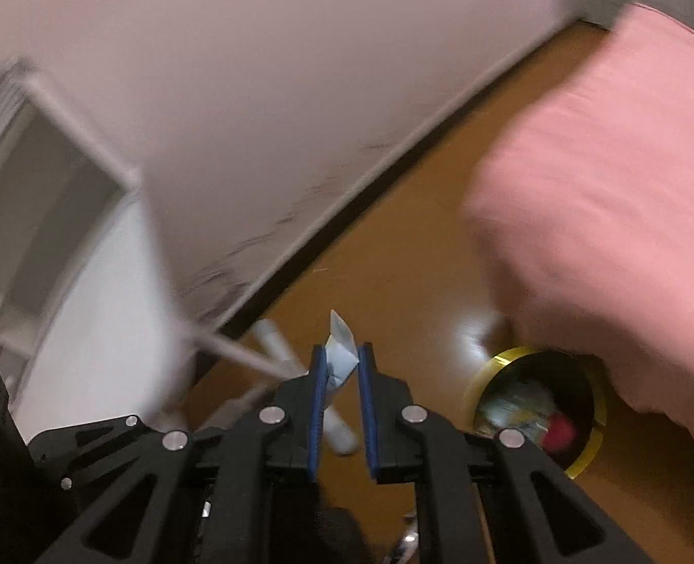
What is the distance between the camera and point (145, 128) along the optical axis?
546 mm

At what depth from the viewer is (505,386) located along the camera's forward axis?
58.1cm

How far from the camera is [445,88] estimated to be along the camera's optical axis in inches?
39.18

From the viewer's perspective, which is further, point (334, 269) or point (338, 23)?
point (334, 269)

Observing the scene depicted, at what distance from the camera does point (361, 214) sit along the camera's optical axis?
1.095 m

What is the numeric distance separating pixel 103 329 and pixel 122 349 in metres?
0.076

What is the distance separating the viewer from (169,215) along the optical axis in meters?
0.710

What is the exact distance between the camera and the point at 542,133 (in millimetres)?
426

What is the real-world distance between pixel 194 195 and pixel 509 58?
59.84 inches

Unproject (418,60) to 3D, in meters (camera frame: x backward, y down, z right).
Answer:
(-0.855, -0.755, 0.247)

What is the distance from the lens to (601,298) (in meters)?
0.296

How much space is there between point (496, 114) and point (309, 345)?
1.187 metres

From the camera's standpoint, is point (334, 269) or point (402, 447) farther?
point (334, 269)

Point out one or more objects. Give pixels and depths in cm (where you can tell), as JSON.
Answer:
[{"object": "bin", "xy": [494, 359]}, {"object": "brown wooden floor", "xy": [418, 277], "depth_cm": 89.4}]

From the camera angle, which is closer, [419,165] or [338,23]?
[338,23]

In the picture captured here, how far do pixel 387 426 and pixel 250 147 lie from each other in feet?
2.690

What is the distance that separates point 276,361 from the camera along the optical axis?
925 millimetres

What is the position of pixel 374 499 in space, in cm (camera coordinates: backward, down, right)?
(-64.6, 54.5, 7.1)
